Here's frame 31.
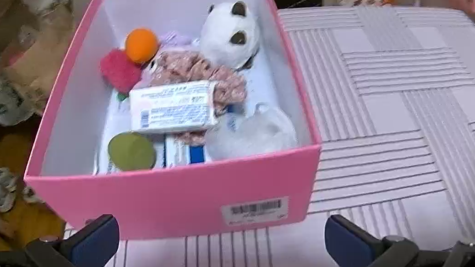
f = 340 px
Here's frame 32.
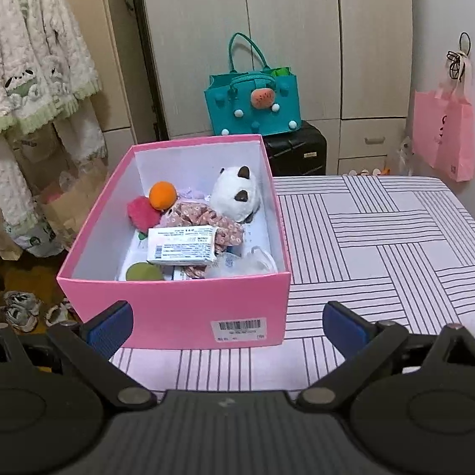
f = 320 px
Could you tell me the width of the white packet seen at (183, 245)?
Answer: 4.5 centimetres
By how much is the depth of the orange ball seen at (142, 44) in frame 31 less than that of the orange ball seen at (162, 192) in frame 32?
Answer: 6.1 centimetres
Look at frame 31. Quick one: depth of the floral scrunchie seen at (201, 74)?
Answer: 33.4 centimetres
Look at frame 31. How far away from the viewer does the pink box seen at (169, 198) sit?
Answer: 23.2 centimetres
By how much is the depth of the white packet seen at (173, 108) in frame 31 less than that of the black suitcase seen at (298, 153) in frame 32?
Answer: 72.3 centimetres
